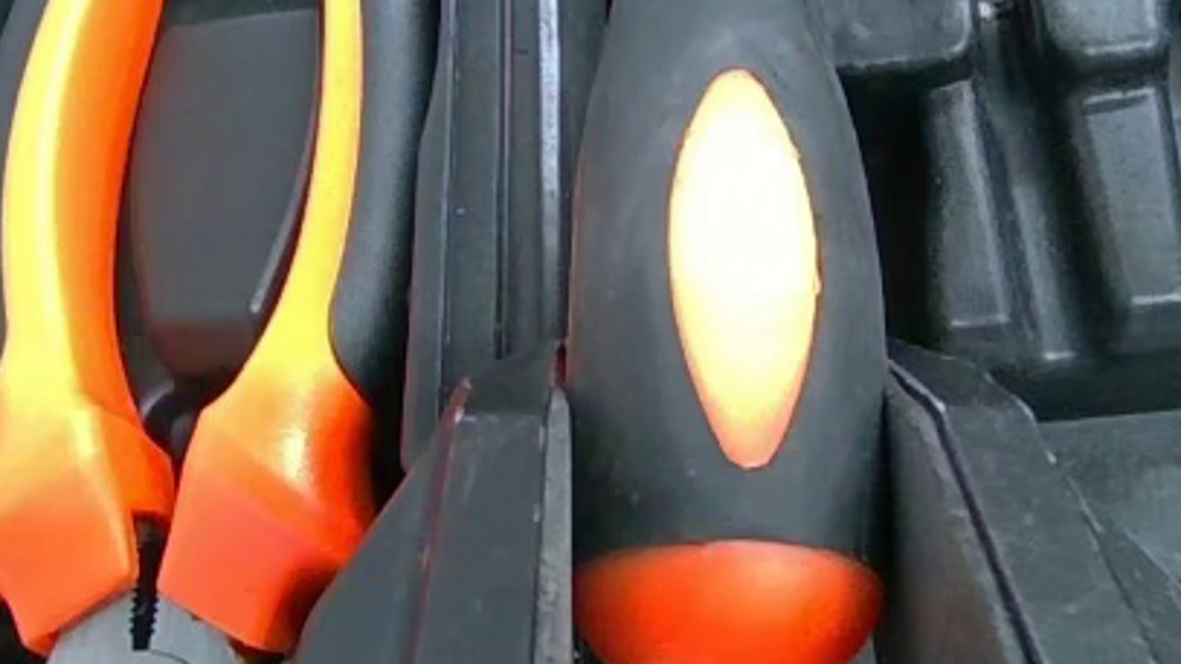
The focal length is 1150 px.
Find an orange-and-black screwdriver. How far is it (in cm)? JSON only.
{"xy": [729, 285], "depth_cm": 8.1}
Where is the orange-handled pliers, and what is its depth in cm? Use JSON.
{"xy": [65, 285], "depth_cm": 12.0}
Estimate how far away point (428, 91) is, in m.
0.124
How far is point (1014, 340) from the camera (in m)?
0.107
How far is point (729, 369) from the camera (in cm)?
8.0
